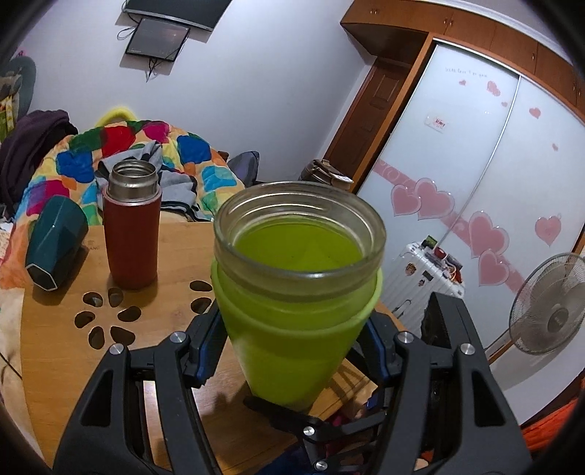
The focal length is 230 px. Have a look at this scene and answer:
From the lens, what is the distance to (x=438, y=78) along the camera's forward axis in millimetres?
1038

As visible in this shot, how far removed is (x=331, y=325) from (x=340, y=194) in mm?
50

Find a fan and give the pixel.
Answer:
[548,314]

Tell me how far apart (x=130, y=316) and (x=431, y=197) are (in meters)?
1.506

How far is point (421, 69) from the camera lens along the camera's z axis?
3.565 feet

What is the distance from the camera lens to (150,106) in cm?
124.1

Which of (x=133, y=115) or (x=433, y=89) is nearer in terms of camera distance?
(x=433, y=89)

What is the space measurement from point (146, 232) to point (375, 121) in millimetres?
2493

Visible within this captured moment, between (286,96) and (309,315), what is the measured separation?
7.487 feet

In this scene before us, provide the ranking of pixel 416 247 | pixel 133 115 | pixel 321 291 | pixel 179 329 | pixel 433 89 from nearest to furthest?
pixel 321 291 < pixel 179 329 < pixel 416 247 < pixel 433 89 < pixel 133 115

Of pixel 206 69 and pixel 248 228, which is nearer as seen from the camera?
pixel 248 228

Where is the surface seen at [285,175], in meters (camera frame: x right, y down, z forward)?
(-0.086, -0.711, 2.567)

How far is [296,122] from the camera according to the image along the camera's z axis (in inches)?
84.89

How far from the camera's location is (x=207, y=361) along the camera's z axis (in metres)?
0.071

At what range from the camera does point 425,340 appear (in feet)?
0.422

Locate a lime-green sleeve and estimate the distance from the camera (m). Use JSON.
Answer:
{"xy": [291, 364], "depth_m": 0.076}

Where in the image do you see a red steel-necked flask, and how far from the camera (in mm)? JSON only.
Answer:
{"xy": [132, 227], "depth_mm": 160}

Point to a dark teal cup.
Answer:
(55, 245)

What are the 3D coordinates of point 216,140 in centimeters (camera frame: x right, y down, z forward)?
(-67.9, -86.0, 180.8)

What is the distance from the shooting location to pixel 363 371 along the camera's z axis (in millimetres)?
172

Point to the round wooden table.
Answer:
(62,329)

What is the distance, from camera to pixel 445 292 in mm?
760
